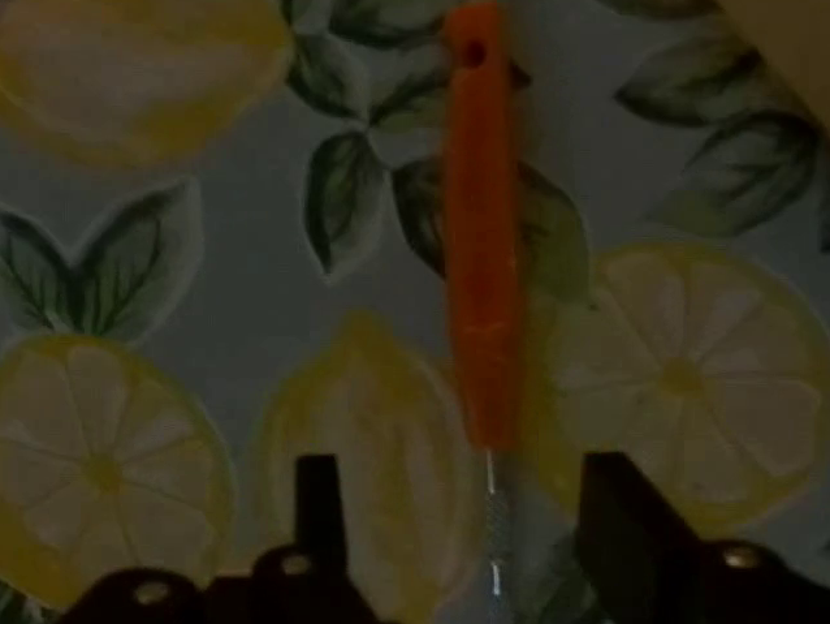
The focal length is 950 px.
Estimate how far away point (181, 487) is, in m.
0.25
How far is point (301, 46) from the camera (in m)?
0.23
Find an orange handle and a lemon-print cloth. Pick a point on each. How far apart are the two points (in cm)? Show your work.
Orange handle: at (481, 175), depth ≈ 22.4 cm
Lemon-print cloth: at (100, 308), depth ≈ 24.9 cm
Gap across the image ≈ 9.9 cm
Depth gap = 24.9 - 22.4 = 2.5 cm
Total distance = sqrt(gap across the image^2 + depth gap^2) = sqrt(9.9^2 + 2.5^2) = 10.2 cm
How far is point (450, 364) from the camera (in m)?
0.24
